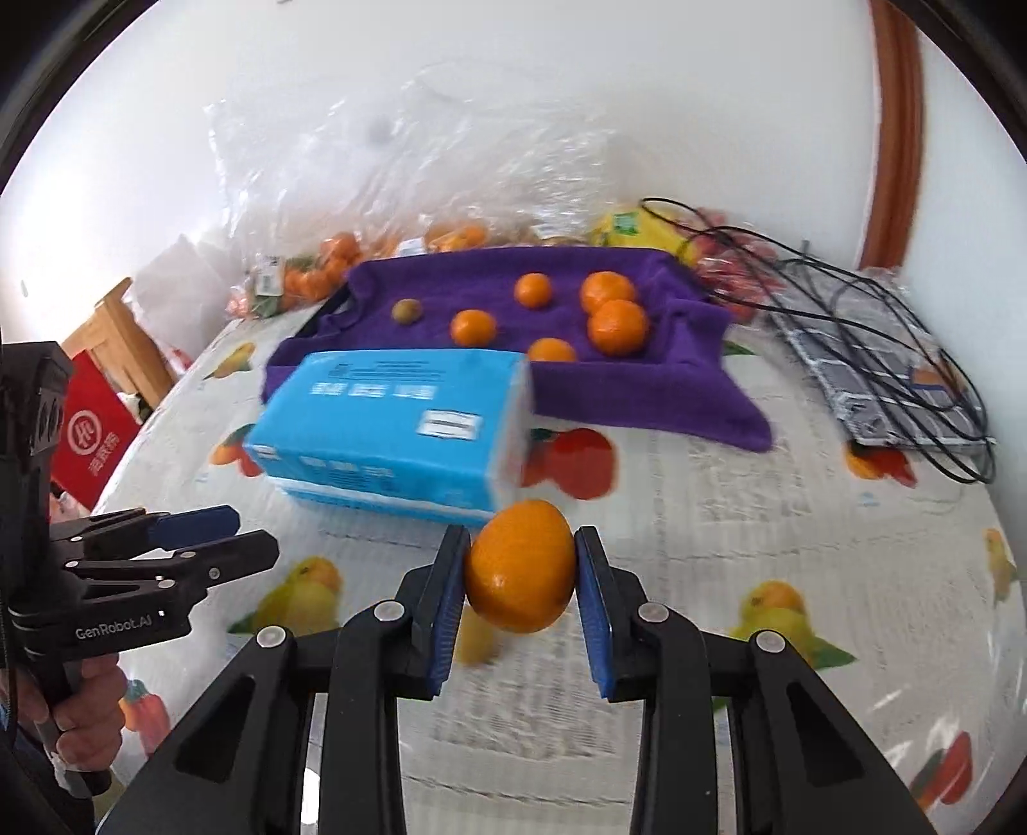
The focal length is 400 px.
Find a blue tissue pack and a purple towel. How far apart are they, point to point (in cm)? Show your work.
Blue tissue pack: at (425, 433), depth ≈ 17.7 cm
Purple towel: at (675, 386), depth ≈ 22.5 cm
Offset in the image plane ≈ 13.9 cm
Depth offset = 22.5 - 17.7 = 4.8 cm
Distance = √(offset in the image plane² + depth offset²) = √(13.9² + 4.8²) = 14.7 cm
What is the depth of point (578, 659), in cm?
15.5
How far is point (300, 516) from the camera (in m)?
0.22
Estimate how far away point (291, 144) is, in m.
0.30
